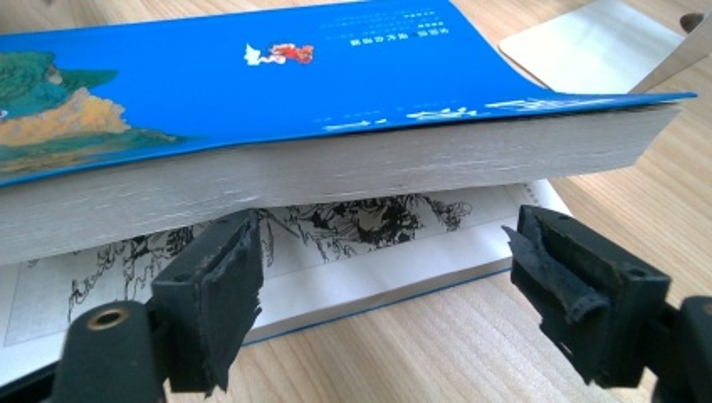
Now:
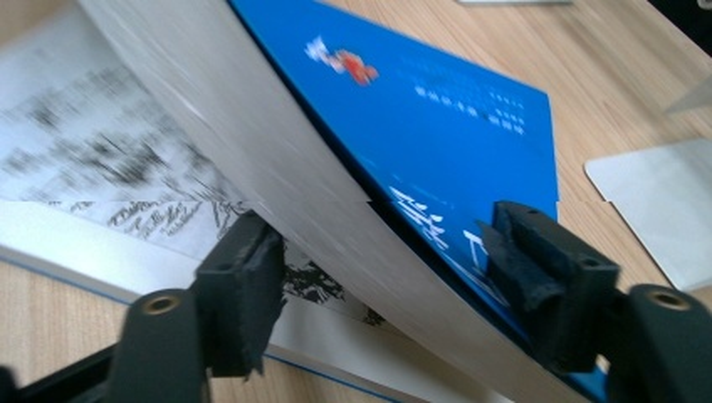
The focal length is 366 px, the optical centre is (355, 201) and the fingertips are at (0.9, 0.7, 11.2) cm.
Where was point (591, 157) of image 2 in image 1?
[504, 37]
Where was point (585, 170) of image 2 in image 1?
[500, 49]
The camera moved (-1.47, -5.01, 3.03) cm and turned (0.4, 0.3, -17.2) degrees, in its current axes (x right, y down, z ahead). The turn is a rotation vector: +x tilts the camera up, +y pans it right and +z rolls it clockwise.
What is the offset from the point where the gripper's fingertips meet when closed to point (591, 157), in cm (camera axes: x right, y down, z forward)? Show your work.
In image 1: (504, 37)
Lens distortion: small
With the camera's turn undone = (504, 37) rotated by (-0.4, -0.3, 17.2) degrees = (543, 91)
Parallax in y = 91 − 157 = -66 px
Pixels from centre = 91 − 201 = -110 px
Depth = (focal length × move down − pixels from centre × move ahead) ÷ parallax = (366 × (-5.01) − (-110) × 3.03) ÷ (-66) = (-1833.66 − (-333.3)) ÷ (-66) = -1500.36 ÷ (-66) = 22.7 cm
Right of the camera ≈ 14.8 cm
Down from the camera ≈ -2.8 cm
From the fingertips = (right, down, depth) − fingertips = (14.8, -2.8, 22.7) − (0.9, 0.7, 11.2) = (13.9, -3.5, 11.5) cm
Is that point where the fingertips would close? no
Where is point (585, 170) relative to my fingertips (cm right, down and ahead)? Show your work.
In image 1: (500, 49)
Lens distortion: small
With the camera's turn undone = (500, 49) rotated by (-0.4, -0.3, 17.2) degrees = (535, 101)
Parallax in y = 101 − 170 = -69 px
Pixels from centre = 101 − 201 = -100 px
Depth = (focal length × move down − pixels from centre × move ahead) ÷ parallax = (366 × (-5.01) − (-100) × 3.03) ÷ (-69) = (-1833.66 − (-303)) ÷ (-69) = -1530.66 ÷ (-69) = 22.2 cm
Right of the camera ≈ 14.1 cm
Down from the camera ≈ -1.9 cm
From the fingertips = (right, down, depth) − fingertips = (14.1, -1.9, 22.2) − (0.9, 0.7, 11.2) = (13.2, -2.6, 11.0) cm
Is that point where the fingertips would close? no
